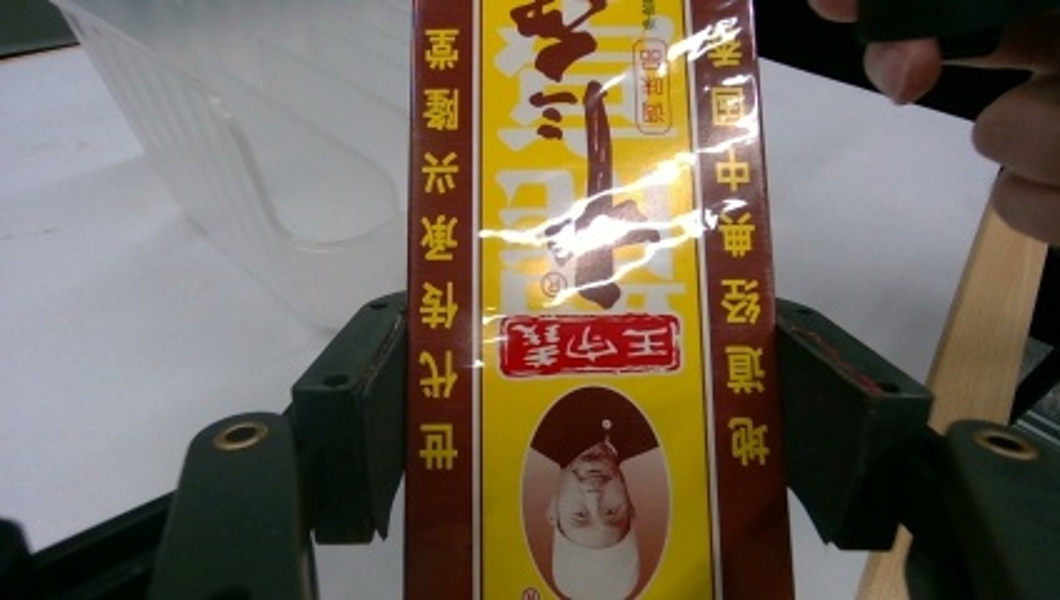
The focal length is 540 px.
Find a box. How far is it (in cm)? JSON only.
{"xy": [593, 461], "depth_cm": 7.8}
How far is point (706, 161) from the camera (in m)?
0.082
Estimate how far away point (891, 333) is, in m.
0.233
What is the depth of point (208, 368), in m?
0.189
